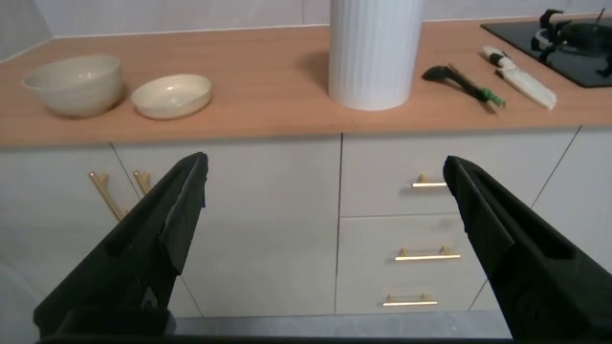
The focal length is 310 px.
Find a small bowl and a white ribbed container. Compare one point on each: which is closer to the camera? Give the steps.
Small bowl: at (168, 90), depth ~ 52.3 cm
White ribbed container: at (375, 24), depth ~ 38.0 cm
Compare the depths: 38.0 < 52.3
Closer: white ribbed container
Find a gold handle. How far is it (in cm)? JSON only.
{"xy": [445, 254], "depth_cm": 64.2}
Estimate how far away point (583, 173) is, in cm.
51.6
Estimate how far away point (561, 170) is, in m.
0.510
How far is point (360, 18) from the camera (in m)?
0.382
